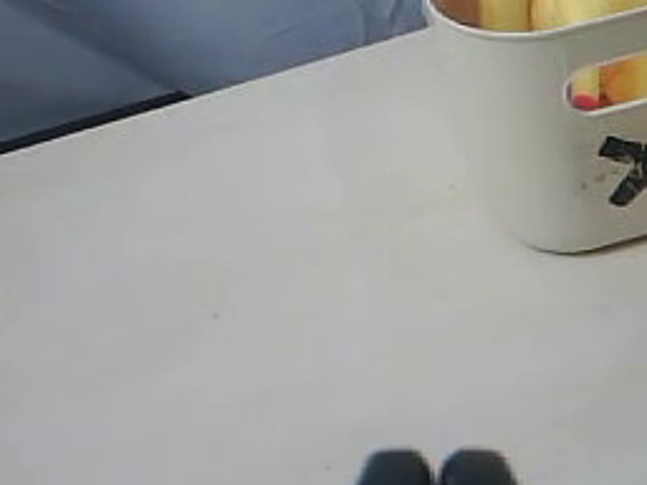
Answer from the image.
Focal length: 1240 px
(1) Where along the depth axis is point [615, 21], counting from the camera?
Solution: Judging by eye, point [615, 21] is 0.515 metres from the camera.
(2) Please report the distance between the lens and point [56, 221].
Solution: Relative to the camera, point [56, 221] sits at a depth of 0.756 metres.
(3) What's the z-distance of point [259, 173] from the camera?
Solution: Relative to the camera, point [259, 173] sits at a depth of 0.744 metres.
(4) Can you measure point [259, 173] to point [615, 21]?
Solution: Straight-line distance, point [259, 173] to point [615, 21]: 0.285 metres.
